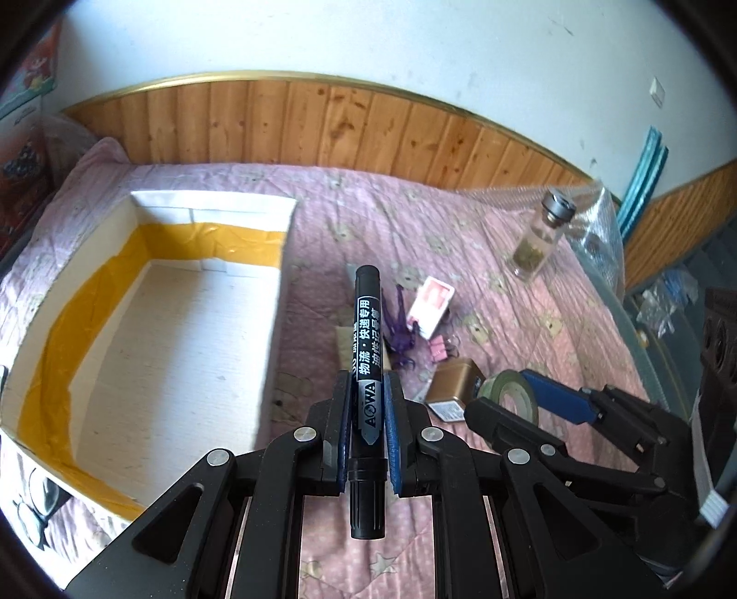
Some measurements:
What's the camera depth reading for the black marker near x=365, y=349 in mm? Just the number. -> 129
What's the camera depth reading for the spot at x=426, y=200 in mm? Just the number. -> 616
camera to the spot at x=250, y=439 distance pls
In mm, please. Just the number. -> 226
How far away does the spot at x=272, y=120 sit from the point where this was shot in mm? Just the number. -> 512
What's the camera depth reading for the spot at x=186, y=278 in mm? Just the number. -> 323
